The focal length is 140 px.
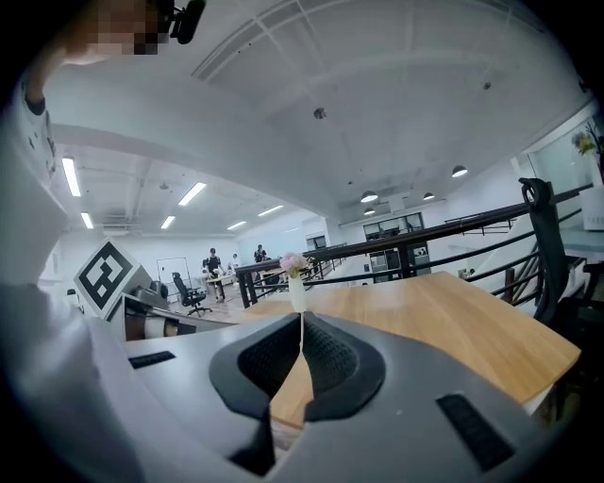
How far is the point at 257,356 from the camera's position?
6.1cm

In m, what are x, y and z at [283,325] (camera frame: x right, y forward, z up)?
(-0.013, 0.088, -0.056)

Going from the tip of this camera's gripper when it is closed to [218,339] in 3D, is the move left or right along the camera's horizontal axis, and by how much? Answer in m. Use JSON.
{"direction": "left", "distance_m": 0.037}

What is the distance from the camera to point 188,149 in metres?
1.147

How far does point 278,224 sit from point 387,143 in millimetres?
4543

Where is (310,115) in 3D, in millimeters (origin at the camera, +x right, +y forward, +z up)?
(135, 2132, 2361)

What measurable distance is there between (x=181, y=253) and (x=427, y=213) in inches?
395.32

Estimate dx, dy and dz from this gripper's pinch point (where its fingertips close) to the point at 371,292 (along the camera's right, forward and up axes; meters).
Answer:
(0.364, 0.571, -0.210)

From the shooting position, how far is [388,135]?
8.898 ft

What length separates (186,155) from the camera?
1.144 metres

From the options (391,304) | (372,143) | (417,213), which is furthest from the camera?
(417,213)

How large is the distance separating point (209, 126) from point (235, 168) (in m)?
0.665

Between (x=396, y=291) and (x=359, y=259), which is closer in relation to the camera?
(x=396, y=291)

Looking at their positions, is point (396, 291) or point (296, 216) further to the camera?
point (296, 216)

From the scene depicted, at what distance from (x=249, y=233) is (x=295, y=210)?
2120 mm

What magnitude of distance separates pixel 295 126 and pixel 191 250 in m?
5.568

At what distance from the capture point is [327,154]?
3250 millimetres

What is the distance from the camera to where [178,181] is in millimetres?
2766

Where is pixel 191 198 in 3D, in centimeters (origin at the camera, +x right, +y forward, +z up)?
(-274.1, 289.9, 107.9)

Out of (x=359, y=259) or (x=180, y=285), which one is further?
(x=359, y=259)

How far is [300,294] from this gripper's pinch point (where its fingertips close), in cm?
58.2

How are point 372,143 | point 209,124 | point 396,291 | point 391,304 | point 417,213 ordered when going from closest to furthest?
1. point 391,304
2. point 396,291
3. point 209,124
4. point 372,143
5. point 417,213

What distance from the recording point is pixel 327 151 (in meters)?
3.136

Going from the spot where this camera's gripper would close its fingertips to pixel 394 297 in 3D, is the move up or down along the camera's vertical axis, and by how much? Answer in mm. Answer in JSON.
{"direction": "down", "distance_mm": 193}

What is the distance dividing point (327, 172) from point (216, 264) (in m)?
4.483

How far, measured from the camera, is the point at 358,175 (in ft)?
14.131

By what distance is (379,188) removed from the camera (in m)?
5.074
